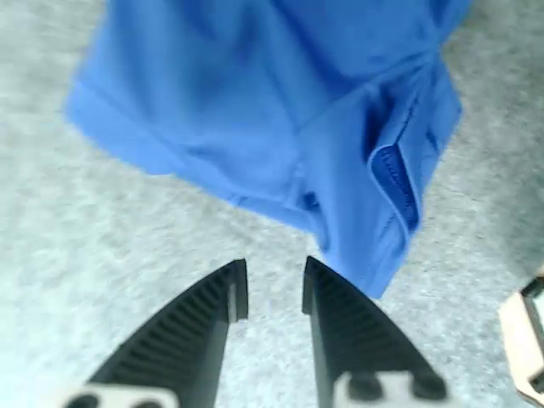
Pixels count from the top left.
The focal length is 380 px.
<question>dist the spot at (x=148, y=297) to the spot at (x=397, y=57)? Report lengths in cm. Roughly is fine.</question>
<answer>21 centimeters</answer>
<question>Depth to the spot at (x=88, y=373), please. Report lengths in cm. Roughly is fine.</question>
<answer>29 centimeters</answer>
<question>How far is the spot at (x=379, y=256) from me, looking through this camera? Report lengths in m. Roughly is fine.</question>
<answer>0.22 meters</answer>
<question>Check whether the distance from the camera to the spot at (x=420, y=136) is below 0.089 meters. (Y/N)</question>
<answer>N</answer>
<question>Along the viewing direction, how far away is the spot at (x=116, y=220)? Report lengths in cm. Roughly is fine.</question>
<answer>24 centimeters</answer>
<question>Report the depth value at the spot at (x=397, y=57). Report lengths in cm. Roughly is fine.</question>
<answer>18 centimeters</answer>
